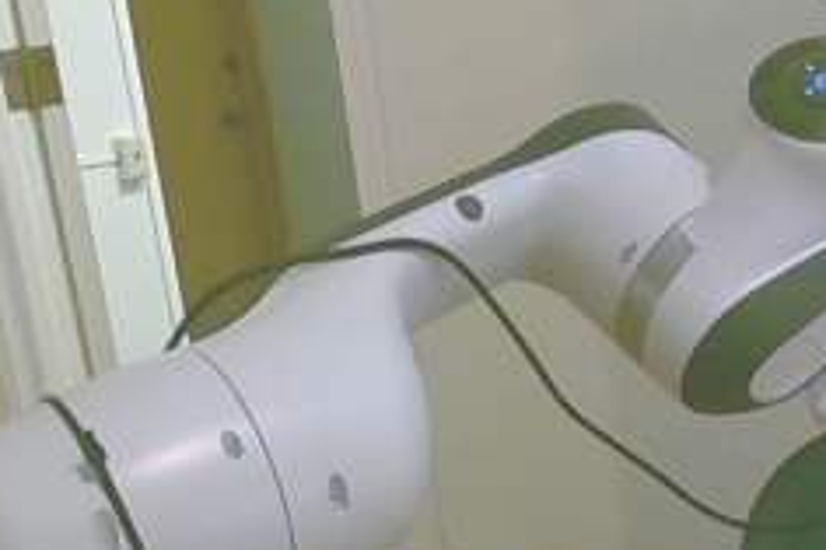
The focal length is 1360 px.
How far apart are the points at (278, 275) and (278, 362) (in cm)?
9.7
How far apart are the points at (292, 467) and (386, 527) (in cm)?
5.0
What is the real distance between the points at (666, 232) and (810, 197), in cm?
6.7
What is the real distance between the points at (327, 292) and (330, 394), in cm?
6.7
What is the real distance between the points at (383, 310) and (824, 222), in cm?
20.2
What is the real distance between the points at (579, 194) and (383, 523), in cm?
22.3
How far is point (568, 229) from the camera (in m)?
0.653
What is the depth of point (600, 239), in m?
0.640
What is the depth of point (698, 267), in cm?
60.6
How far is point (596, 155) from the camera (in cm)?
65.7
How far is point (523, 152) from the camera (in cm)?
66.6
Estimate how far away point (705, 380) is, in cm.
61.0
